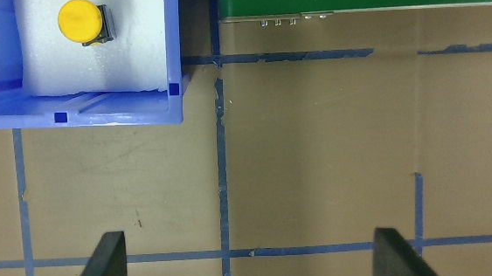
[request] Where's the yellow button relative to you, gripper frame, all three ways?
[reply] 135 mm to the left, 101 mm up and 213 mm forward
